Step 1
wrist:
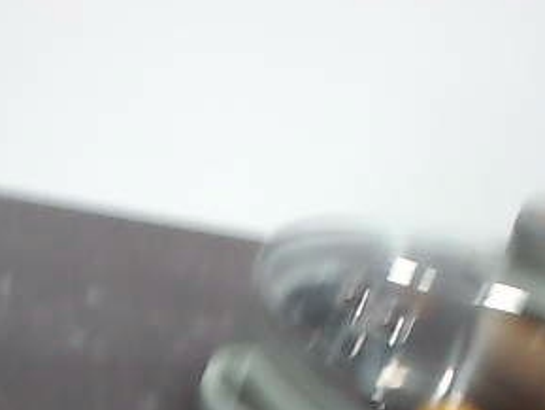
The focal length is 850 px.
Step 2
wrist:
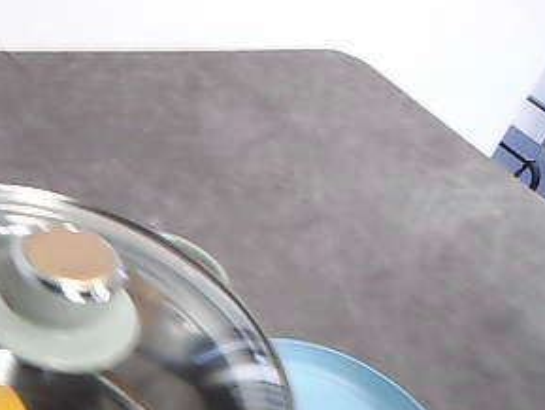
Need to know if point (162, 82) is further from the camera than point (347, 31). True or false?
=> False
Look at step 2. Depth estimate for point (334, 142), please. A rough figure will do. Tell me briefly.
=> 39 inches.
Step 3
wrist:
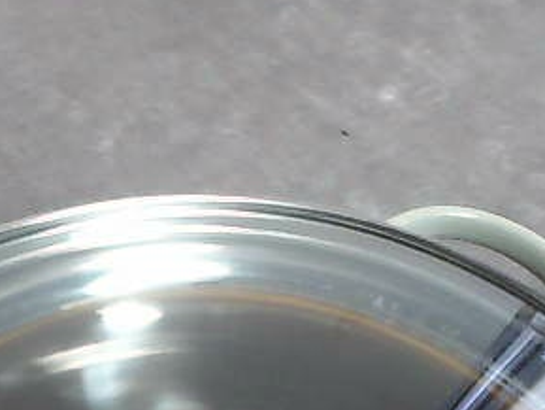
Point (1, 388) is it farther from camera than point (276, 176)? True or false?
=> False
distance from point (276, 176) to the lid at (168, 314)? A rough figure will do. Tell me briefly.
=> Straight line: 9 inches.
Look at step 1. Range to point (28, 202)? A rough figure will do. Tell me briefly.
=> About 32 inches from the camera.
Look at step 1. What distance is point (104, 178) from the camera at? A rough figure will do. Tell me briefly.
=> Depth: 32 inches.
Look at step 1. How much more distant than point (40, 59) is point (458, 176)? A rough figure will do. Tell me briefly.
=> About 6 inches.
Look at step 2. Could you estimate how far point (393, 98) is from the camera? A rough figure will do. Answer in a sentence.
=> Point (393, 98) sits about 46 inches away.
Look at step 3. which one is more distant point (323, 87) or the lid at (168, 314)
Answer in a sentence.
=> Point (323, 87) sits farther back.
